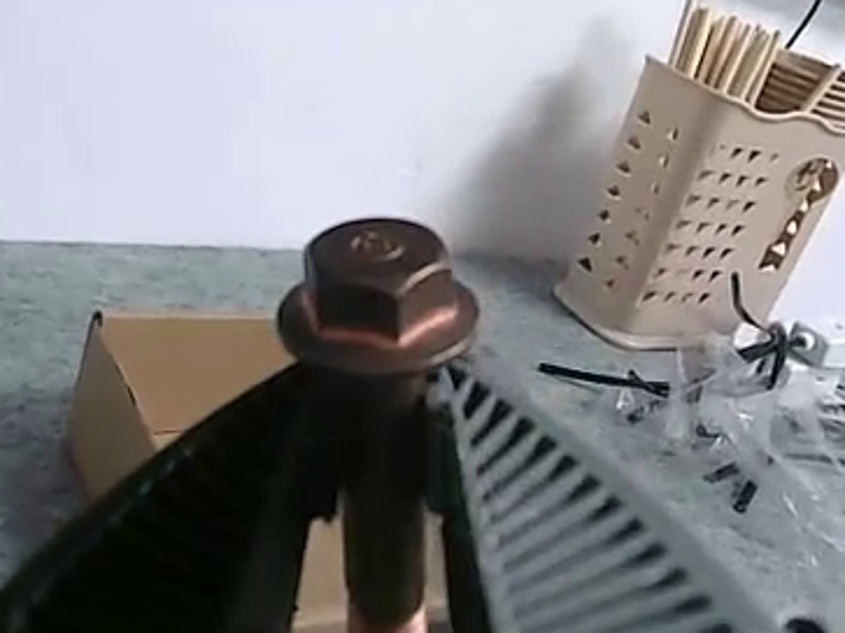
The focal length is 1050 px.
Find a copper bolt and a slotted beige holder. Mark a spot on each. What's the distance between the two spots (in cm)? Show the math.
Copper bolt: pixel (375, 313), depth ≈ 11.3 cm
Slotted beige holder: pixel (713, 198), depth ≈ 60.5 cm
Offset in the image plane ≈ 17.8 cm
Depth offset = 60.5 - 11.3 = 49.2 cm
Straight-line distance = √(offset in the image plane² + depth offset²) = √(17.8² + 49.2²) = 52.3 cm
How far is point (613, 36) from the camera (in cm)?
67.4
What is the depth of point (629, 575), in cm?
8.9
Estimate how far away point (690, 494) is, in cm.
47.9
